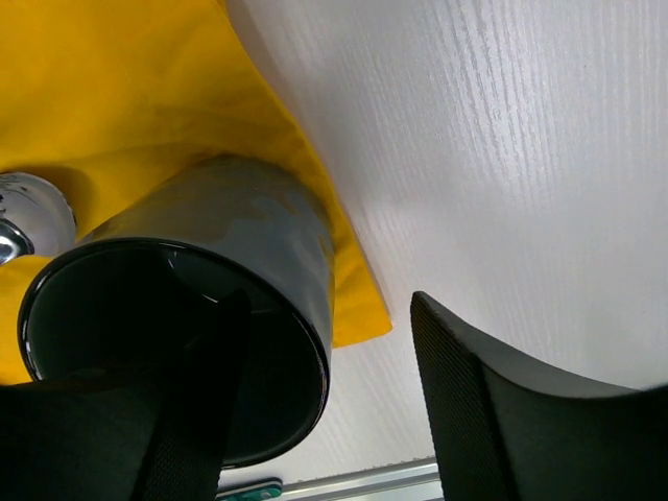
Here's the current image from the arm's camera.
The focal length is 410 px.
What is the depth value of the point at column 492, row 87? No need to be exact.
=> Roughly 15 centimetres from the viewpoint.
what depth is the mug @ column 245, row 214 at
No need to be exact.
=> I'd say 12 centimetres.
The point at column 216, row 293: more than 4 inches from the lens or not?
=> Yes.
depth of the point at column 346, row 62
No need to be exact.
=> Approximately 15 centimetres.
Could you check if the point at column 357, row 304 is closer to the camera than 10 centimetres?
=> No.
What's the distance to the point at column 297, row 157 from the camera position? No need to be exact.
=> Its depth is about 17 centimetres.
